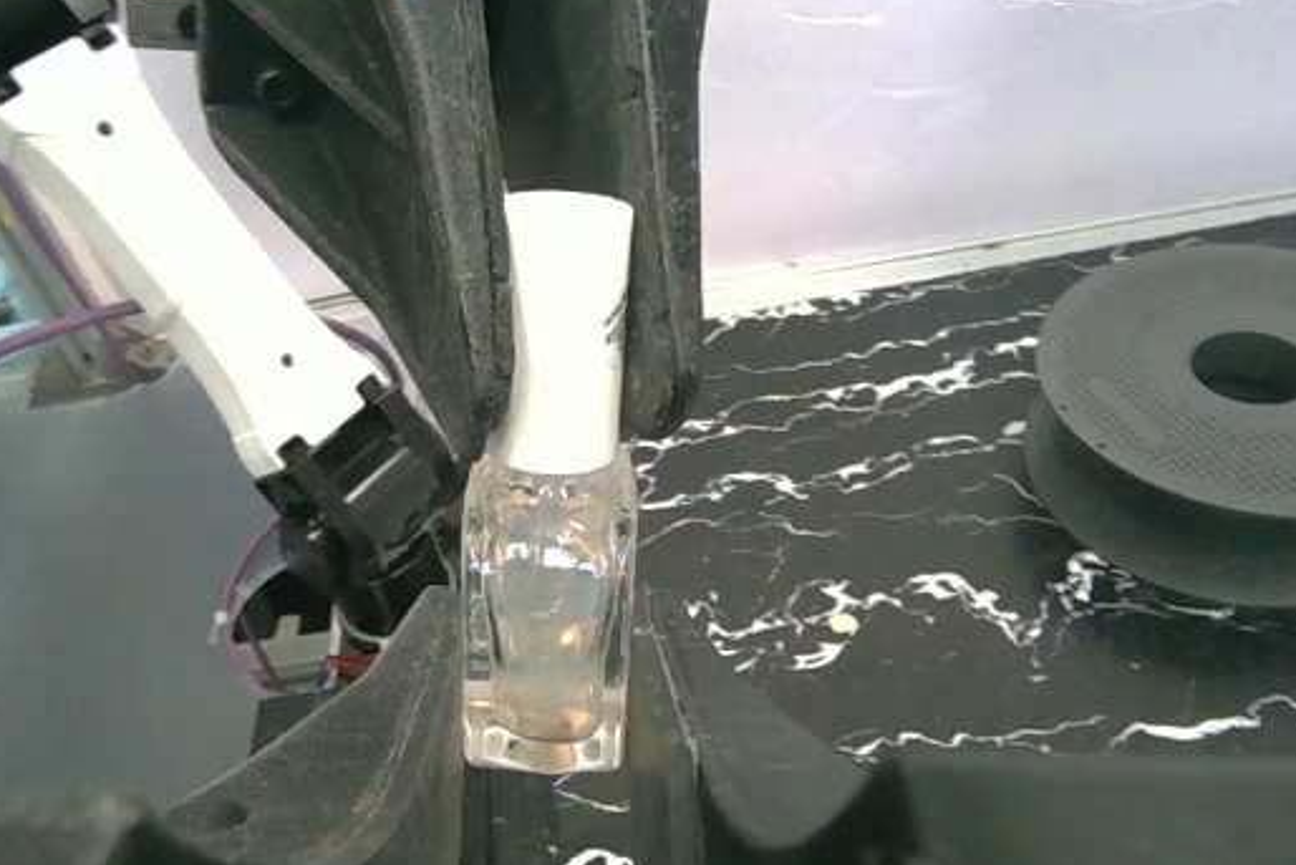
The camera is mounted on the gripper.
Q1. Determine the physical width of the small nail polish bottle.
A1. Just about 1.9 cm.

Q2. Taking depth into account, what's the distance between the white cap located at (566,313) and the small nail polish bottle located at (540,591)?
A2. That's roughly 3.2 cm.

Q3. What's the biggest dimension of the small nail polish bottle?
A3. Around 6.8 cm long.

Q4. So how far away from us is the dark spool in this picture?
A4. 50.4 cm.

